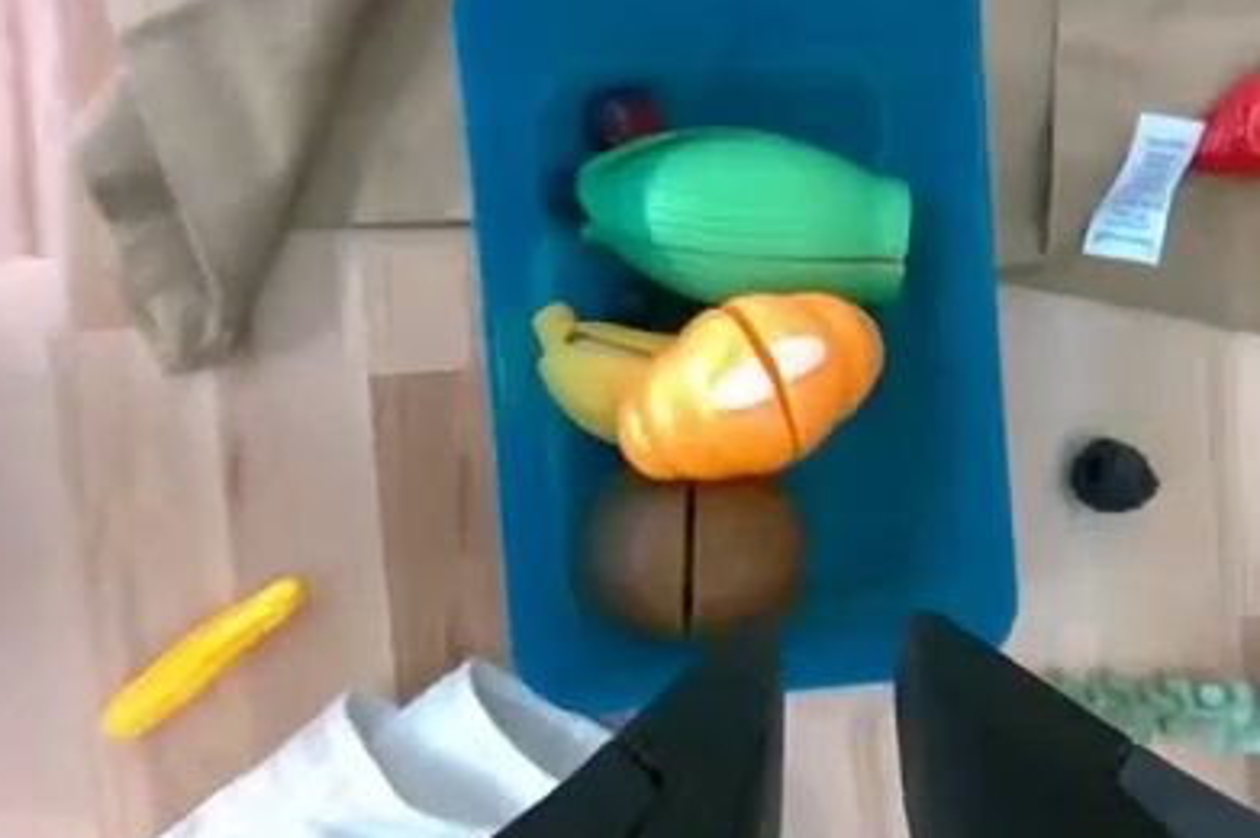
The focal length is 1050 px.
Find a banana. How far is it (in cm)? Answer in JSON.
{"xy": [594, 356], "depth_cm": 28.4}
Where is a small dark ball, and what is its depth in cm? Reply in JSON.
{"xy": [1116, 485], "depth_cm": 31.9}
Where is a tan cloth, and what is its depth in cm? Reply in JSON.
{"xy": [278, 107], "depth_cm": 29.1}
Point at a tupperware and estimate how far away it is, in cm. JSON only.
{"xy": [794, 33], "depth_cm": 28.3}
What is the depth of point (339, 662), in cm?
31.1
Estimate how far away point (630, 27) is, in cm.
27.2
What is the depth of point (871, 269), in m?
0.277
